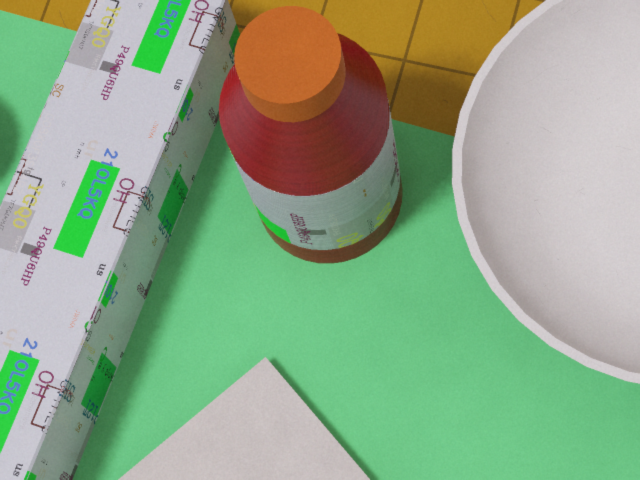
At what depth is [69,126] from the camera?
49.3 centimetres

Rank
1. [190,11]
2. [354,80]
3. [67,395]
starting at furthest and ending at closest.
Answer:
[190,11] > [67,395] > [354,80]

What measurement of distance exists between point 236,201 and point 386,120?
0.304 ft

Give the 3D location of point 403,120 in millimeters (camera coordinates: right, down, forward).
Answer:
(29, -42, 529)

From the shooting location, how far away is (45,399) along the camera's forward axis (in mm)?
464

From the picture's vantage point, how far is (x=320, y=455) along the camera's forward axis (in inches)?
19.10

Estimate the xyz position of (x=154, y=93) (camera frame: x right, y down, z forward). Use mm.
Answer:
(-54, -48, 494)

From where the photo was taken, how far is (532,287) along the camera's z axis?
0.48 m

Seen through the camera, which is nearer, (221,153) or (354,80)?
(354,80)

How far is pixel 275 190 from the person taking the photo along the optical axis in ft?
1.48

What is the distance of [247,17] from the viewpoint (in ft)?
1.80

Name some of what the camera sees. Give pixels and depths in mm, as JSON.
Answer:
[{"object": "bottle", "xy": [312, 136], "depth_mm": 430}]

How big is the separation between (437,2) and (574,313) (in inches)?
5.15

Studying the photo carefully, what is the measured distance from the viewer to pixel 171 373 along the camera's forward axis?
0.51 metres

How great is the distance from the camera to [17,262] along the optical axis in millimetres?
480

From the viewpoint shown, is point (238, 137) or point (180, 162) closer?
point (238, 137)
